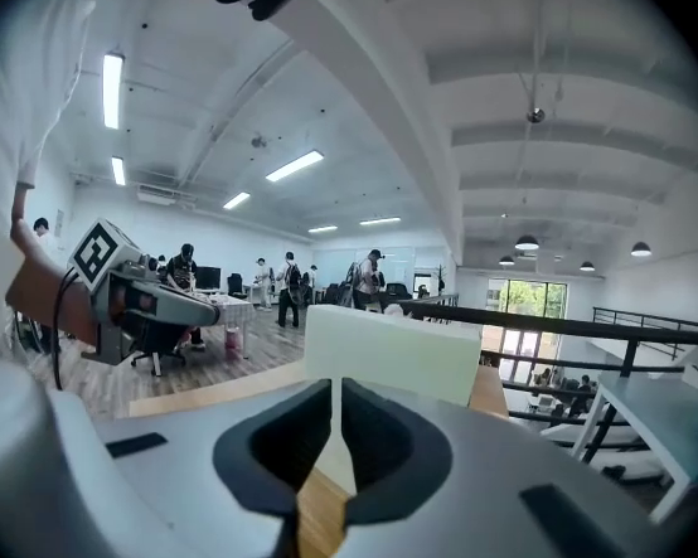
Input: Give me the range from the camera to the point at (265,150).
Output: 321.8 cm
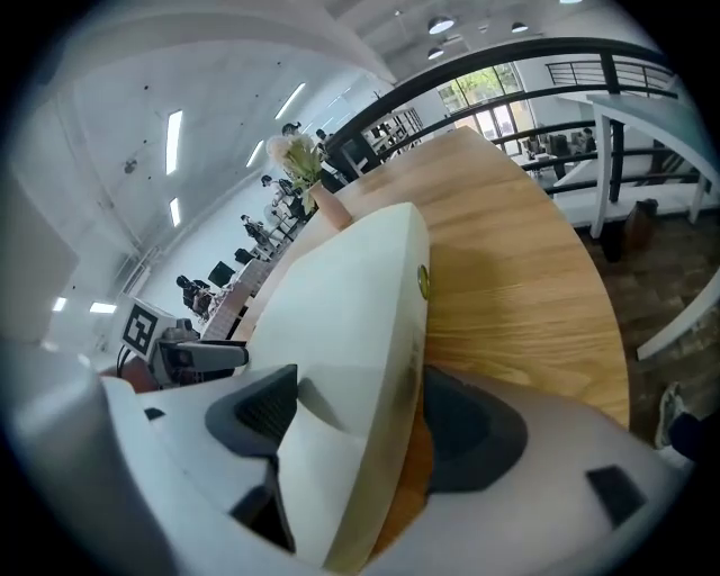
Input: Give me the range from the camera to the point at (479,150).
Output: 28.0 cm
